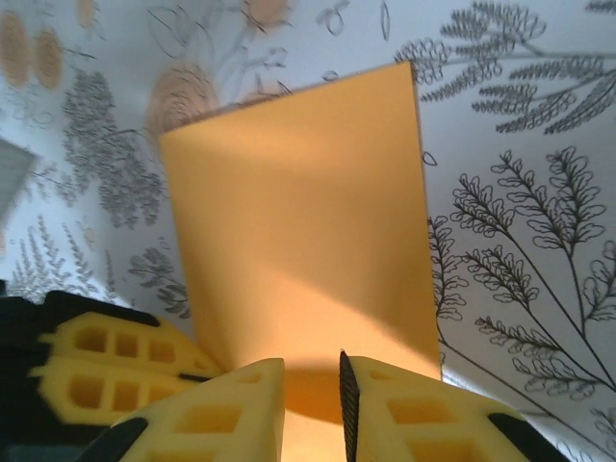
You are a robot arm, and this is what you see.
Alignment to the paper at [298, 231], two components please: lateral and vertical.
The sideways and vertical offset from the gripper's axis to the paper at [298, 231] is 0.005 m left and 0.022 m up.

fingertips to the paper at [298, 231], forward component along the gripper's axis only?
Measured along the approach axis, the fingertips are short of the paper at [298, 231] by 0.036 m.

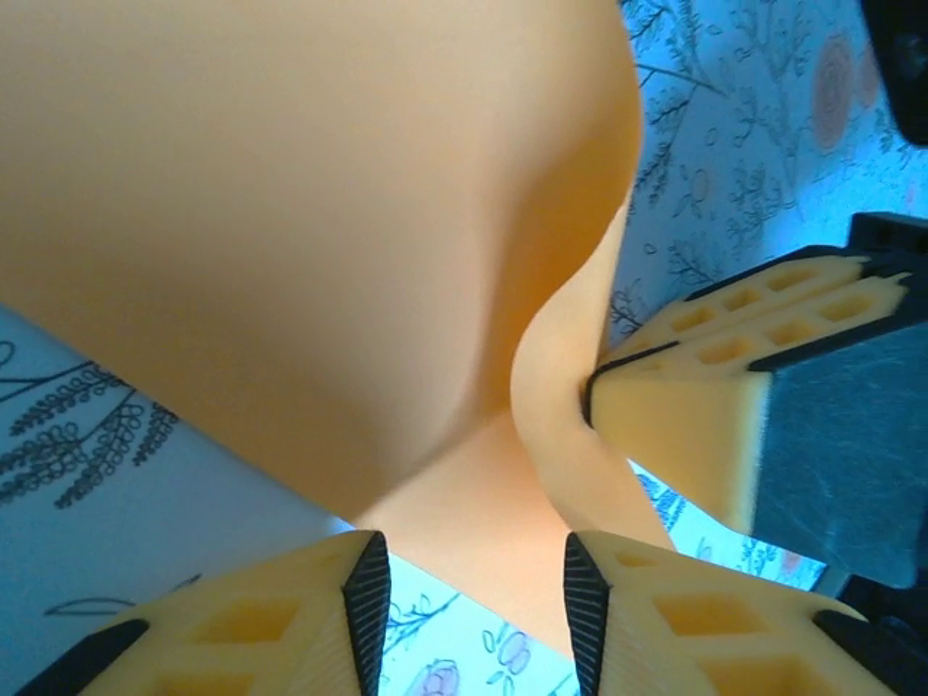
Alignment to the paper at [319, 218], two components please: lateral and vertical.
The sideways and vertical offset from the gripper's axis to the paper at [319, 218] is 0.024 m left and 0.052 m up.

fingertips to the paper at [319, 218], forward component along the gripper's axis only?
Measured along the approach axis, the fingertips are short of the paper at [319, 218] by 0.016 m.

